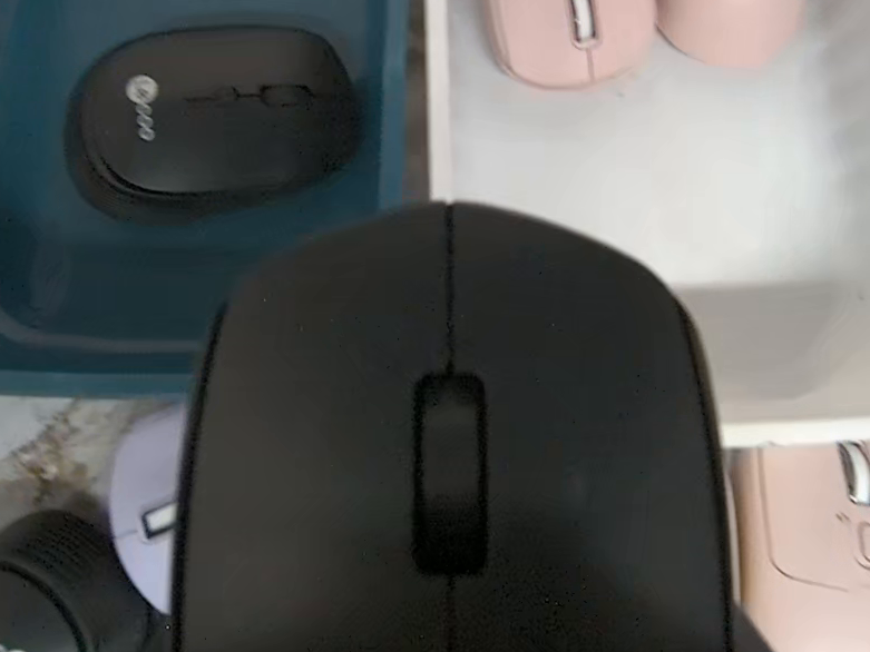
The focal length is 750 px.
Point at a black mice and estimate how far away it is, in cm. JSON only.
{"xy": [211, 118], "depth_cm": 23.8}
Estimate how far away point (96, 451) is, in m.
0.247
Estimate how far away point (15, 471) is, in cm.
24.5
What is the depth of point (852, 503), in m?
0.224
